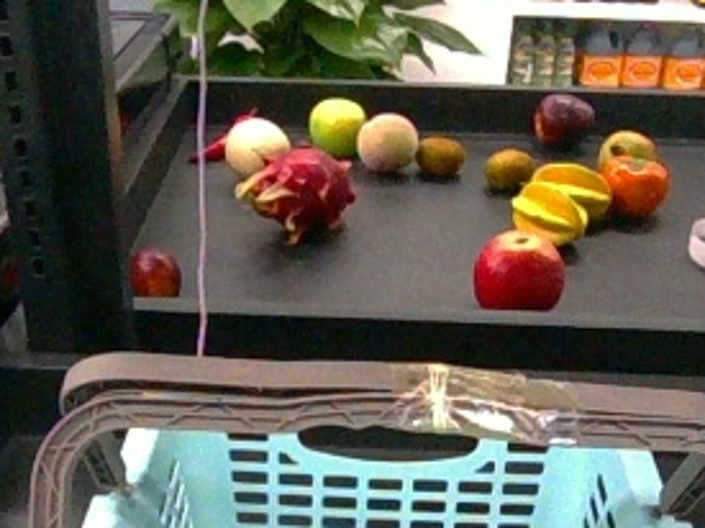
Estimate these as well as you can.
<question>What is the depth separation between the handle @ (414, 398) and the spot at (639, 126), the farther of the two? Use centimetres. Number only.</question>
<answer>124.2</answer>
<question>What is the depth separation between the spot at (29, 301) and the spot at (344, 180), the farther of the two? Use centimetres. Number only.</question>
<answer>39.7</answer>
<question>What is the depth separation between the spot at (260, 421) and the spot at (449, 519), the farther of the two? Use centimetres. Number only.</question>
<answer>25.7</answer>
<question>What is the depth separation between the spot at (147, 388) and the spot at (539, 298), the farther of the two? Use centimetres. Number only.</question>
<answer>67.8</answer>
